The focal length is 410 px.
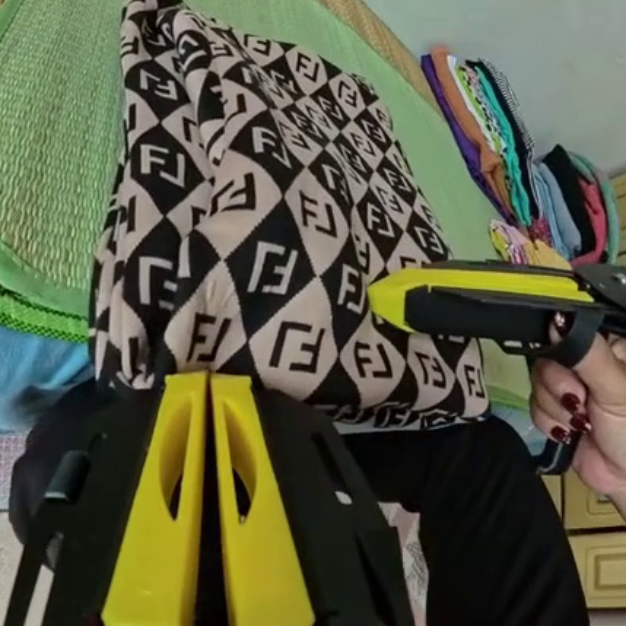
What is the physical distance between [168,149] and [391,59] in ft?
3.555

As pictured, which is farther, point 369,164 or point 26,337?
point 369,164

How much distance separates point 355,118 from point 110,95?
258 millimetres

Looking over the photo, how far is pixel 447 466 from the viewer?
61.3 cm

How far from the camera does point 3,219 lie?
0.630ft

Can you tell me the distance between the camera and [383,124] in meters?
0.487

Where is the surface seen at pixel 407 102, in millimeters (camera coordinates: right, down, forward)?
(256, -527, 986)

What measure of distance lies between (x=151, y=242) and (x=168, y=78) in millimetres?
175

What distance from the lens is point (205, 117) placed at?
26.9 centimetres

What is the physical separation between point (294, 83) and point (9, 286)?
1.121ft

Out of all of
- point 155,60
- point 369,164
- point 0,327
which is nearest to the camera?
point 0,327

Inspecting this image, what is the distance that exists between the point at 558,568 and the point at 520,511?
0.105m

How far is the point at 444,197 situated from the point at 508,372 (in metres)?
0.387

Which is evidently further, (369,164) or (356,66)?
(356,66)

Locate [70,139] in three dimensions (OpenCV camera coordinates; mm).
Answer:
(-166, -136, 255)

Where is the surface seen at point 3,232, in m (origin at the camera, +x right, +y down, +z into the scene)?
(-0.170, -0.054, 0.189)

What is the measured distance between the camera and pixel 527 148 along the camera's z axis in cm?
111.9

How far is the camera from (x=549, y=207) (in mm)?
1697

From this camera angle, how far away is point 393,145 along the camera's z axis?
47.5 cm

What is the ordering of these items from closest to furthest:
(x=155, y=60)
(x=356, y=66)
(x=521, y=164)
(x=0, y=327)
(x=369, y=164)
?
(x=0, y=327) → (x=155, y=60) → (x=369, y=164) → (x=356, y=66) → (x=521, y=164)

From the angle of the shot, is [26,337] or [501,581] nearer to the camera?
[26,337]

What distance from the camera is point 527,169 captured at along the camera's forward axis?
1.175 m

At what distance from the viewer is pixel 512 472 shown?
0.598 m
